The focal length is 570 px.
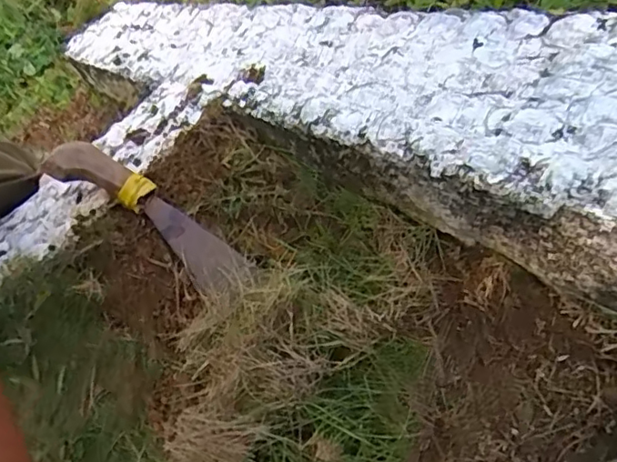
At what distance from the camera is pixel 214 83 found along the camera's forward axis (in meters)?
0.65

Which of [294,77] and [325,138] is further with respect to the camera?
[294,77]

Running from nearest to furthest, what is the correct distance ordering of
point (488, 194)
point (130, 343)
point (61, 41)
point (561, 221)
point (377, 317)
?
point (561, 221) → point (488, 194) → point (377, 317) → point (130, 343) → point (61, 41)

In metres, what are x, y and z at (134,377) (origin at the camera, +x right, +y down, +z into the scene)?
(-0.159, 0.134, 0.522)

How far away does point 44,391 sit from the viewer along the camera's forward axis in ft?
1.70

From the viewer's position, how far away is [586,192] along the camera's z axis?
11.72 inches

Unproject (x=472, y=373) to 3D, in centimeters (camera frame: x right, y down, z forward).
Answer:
(12.4, 10.8, 43.2)

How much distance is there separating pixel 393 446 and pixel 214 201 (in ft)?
0.98

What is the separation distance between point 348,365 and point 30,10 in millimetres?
1447

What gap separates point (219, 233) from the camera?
0.57 meters

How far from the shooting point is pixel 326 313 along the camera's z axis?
0.46m

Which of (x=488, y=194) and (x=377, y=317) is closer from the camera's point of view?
(x=488, y=194)

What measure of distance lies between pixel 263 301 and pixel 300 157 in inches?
5.56

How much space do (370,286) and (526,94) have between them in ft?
0.63

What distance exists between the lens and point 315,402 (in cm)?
43.1

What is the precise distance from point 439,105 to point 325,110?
4.33 inches

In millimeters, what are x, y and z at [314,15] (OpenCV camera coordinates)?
(7, -242, 644)

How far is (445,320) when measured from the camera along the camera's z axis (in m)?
0.46

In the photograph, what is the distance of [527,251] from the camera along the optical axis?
35.9 cm

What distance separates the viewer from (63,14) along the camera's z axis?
57.43 inches

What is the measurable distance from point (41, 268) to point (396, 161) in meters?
0.38

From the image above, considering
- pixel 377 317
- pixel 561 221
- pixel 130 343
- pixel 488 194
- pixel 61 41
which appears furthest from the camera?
pixel 61 41

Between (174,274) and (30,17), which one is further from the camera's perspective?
(30,17)
